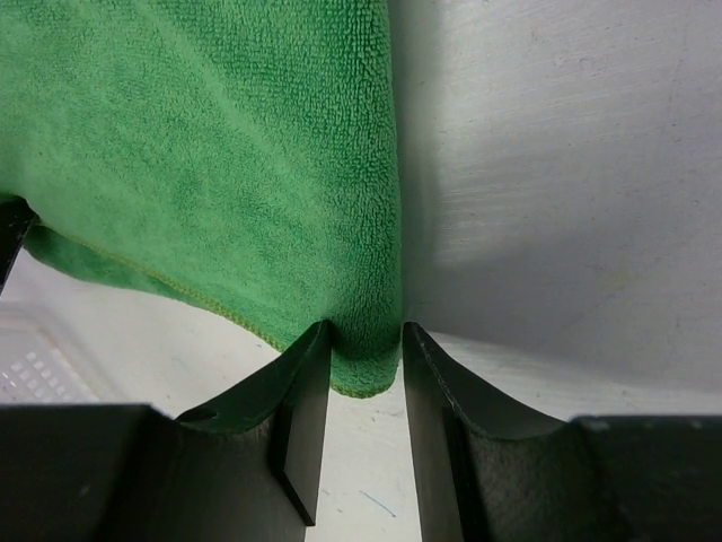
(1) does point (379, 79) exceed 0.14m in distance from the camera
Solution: No.
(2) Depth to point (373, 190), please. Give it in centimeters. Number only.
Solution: 12.4
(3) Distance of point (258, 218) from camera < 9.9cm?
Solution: No.
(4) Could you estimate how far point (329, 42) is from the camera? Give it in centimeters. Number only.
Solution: 10.3
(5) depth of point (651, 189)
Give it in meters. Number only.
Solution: 0.097
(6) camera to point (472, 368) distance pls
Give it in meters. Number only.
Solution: 0.156
